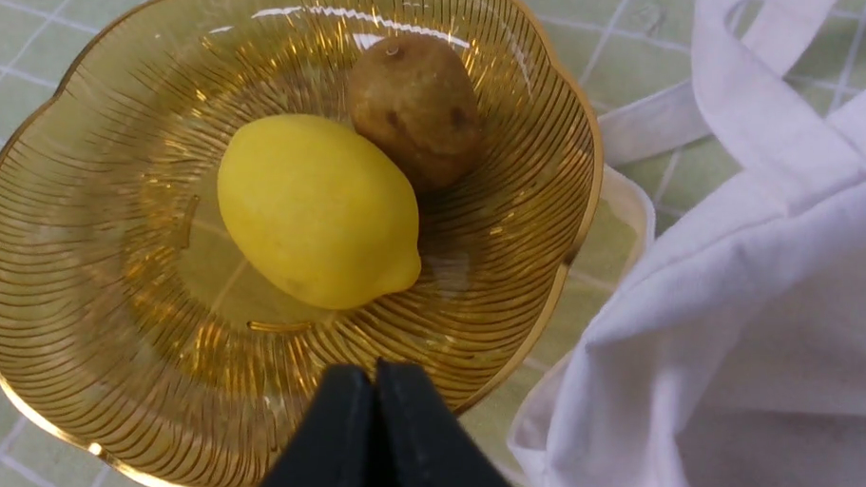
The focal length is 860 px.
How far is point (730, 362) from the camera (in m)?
0.283
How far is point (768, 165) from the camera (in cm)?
25.5
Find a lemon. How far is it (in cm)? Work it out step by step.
Pixel: (319, 210)
Edges: (223, 216), (416, 206)
Size in pixels = √((416 − 223)² + (216 − 206)²) = 193 px
Actual size ≈ 7.5 cm
Depth = focal length × actual size ÷ size in pixels = 860 × 7.5 ÷ 193 = 33.4 cm
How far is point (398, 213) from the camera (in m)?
0.325
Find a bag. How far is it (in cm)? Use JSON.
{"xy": [729, 413], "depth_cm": 28.6}
